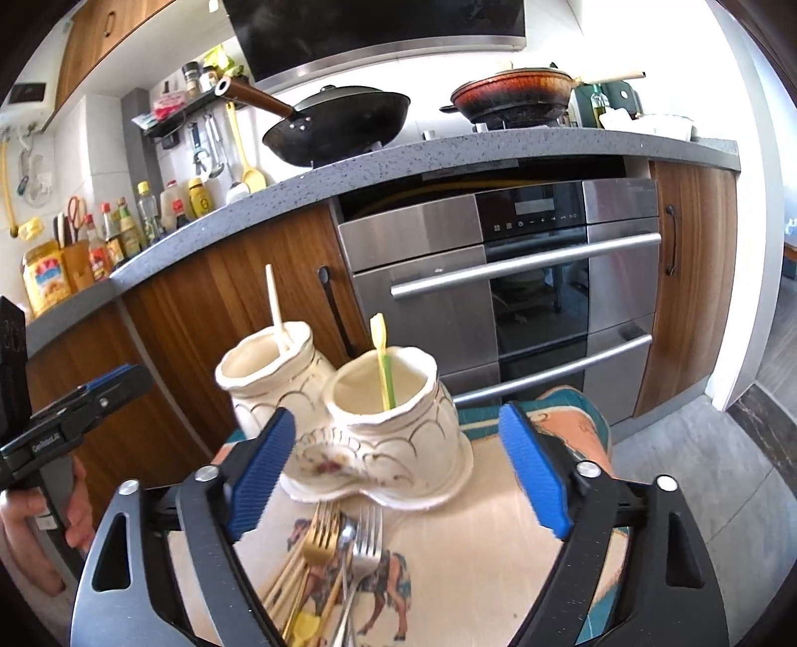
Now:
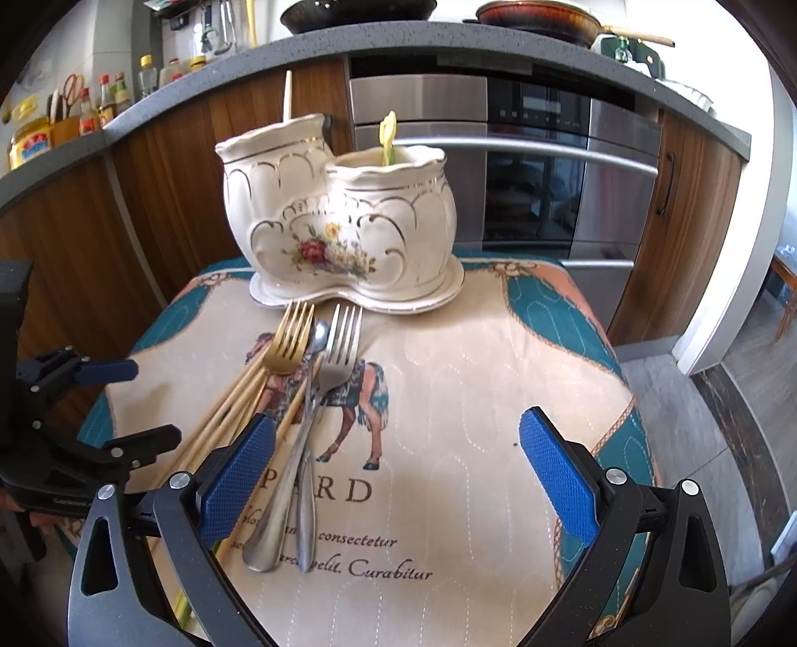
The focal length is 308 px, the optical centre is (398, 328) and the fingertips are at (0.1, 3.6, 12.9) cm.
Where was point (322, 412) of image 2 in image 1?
[358, 596]
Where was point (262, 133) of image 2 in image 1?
[256, 380]
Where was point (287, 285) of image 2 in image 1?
[313, 485]
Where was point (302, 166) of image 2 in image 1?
[301, 401]
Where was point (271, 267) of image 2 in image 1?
[294, 476]
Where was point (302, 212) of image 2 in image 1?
[311, 444]
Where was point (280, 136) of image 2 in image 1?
[273, 380]
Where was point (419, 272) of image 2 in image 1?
[427, 480]
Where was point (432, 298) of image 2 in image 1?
[444, 493]
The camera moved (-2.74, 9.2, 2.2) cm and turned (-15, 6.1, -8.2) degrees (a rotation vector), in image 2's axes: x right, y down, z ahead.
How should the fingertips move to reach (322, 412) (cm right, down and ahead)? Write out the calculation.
Same point in image 1: (358, 596)
Lens distortion: too large to triangulate
Depth: about 17.7 cm
Right of the camera: about -4.6 cm
Down from the camera: about 5.0 cm
From the fingertips = (right, down, depth) - fingertips = (-4.6, 5.0, 17.7) - (0.1, 3.6, 12.9) = (-4.7, 1.4, 4.8) cm
Between the fingers? no
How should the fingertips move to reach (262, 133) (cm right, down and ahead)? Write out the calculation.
Same point in image 1: (256, 380)
Lens distortion: too large to triangulate
Depth: about 14.7 cm
Right of the camera: about -8.4 cm
Down from the camera: about -12.0 cm
From the fingertips = (right, down, depth) - fingertips = (-8.4, -12.0, 14.7) - (0.1, 3.6, 12.9) = (-8.5, -15.6, 1.8) cm
Between the fingers? no
